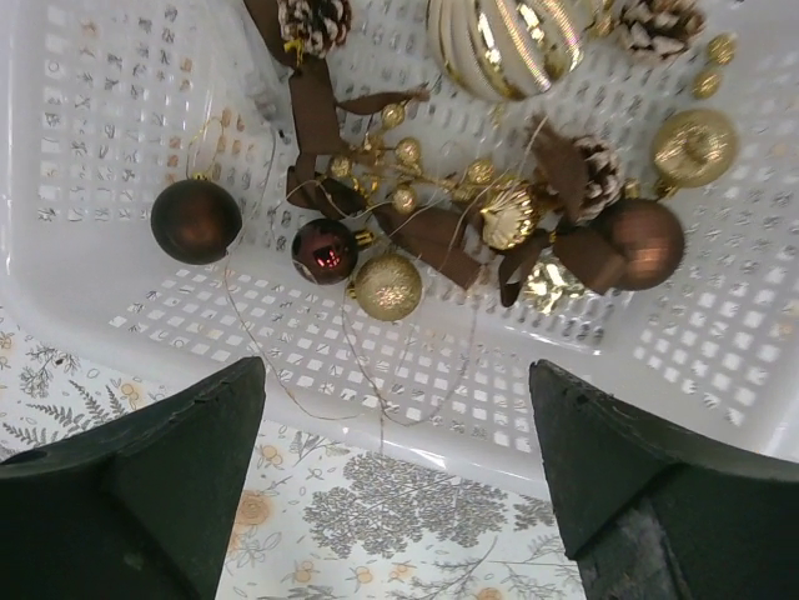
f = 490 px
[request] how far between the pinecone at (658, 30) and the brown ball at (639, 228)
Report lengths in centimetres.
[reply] 9.1 centimetres.
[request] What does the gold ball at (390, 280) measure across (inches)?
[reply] 1.5 inches.
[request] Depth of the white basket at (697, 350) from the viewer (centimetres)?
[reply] 26.4 centimetres.
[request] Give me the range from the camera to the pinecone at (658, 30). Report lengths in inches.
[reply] 8.8 inches.
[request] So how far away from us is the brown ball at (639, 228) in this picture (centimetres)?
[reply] 23.6 centimetres.
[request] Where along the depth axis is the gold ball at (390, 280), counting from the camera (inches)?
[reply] 10.3 inches.
